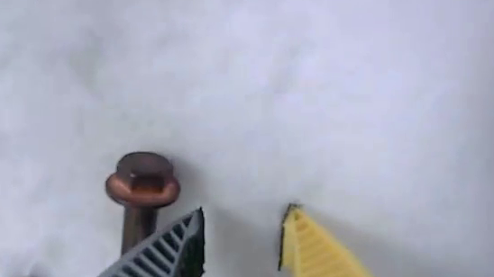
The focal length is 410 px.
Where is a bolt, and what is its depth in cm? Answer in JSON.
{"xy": [143, 183], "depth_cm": 12.2}
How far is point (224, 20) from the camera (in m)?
0.115
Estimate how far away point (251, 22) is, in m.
0.113
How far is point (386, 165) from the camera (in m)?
0.119
